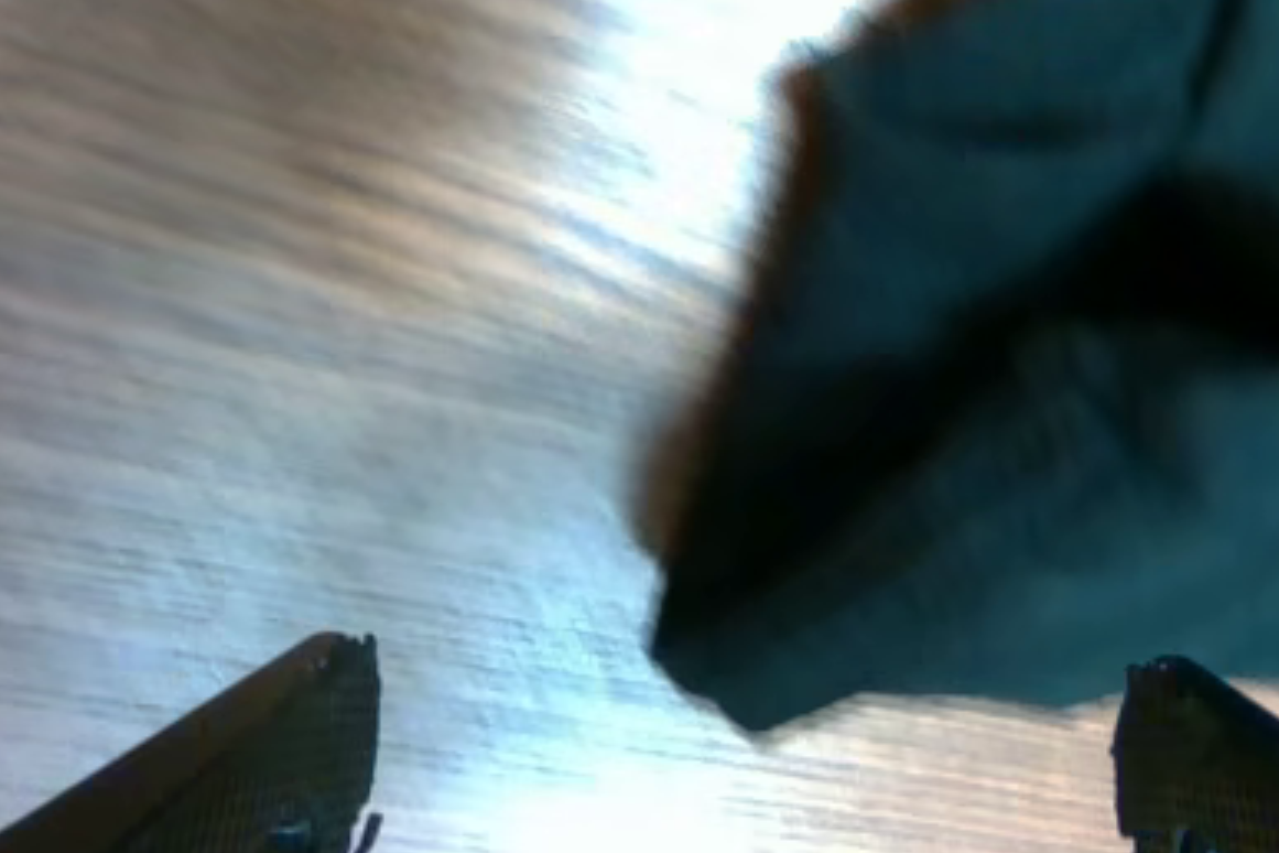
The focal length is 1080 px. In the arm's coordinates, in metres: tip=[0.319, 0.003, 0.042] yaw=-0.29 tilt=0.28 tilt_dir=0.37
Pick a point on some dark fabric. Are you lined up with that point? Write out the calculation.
Dark fabric: at (1277, 375)
Going straight down, the gripper lands at: (665, 457)
Error right in the image ≈ 0.074 m
Error up in the image ≈ 0.015 m
Image right, in the arm's axes = (cos(yaw), sin(yaw)) = (cos(-0.29), sin(-0.29)) = (0.958, -0.286)
Image up, in the arm's axes = (-sin(yaw), cos(yaw)) = (0.286, 0.958)
Move = error right · image right + error up · image up = 0.074 · (0.958, -0.286) + 0.015 · (0.286, 0.958) = (0.075, -0.007) m
Target = tip + move = (0.319, 0.003) + (0.075, -0.007) = (0.394, -0.004) m
Distance to move = √(0.075² + (-0.007)²) = 0.075 m
Lined up (within 0.02 m)? 0.075 ≥ 0.02, so no
